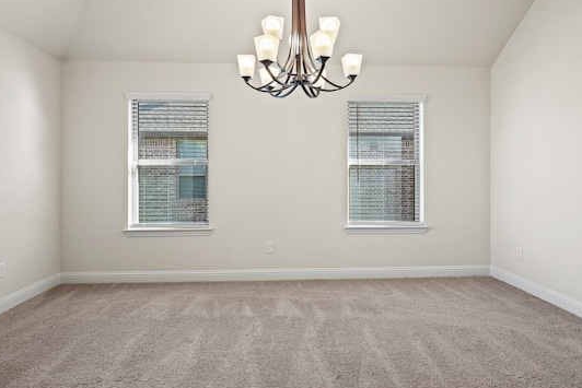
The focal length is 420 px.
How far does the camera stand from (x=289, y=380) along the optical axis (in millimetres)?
2261

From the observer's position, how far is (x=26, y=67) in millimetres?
3676

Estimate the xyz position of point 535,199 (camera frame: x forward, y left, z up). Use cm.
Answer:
(380, -222, -5)

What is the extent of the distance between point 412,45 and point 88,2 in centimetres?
309

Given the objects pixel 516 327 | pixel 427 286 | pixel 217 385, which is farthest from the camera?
pixel 427 286

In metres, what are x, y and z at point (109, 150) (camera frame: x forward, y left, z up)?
(4.25, 1.86, 0.45)

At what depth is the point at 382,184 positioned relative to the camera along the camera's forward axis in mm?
4594

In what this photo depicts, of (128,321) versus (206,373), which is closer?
(206,373)

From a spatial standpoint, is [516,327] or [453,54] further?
[453,54]

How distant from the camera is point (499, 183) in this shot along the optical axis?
172 inches

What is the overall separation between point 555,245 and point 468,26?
7.19ft

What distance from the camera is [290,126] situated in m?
4.37

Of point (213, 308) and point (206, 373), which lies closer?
point (206, 373)

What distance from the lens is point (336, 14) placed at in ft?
12.8

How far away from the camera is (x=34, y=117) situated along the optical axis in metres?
3.78

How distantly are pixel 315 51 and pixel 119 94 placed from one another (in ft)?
8.28

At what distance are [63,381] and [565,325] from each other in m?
3.36

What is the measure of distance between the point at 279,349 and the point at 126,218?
7.91 ft

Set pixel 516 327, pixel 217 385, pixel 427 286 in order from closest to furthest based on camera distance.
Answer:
pixel 217 385 < pixel 516 327 < pixel 427 286

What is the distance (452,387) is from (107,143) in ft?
12.3

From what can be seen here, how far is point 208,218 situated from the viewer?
173 inches

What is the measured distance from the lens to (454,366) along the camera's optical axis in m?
2.42

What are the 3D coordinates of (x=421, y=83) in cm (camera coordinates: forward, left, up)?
(450, -141, 119)
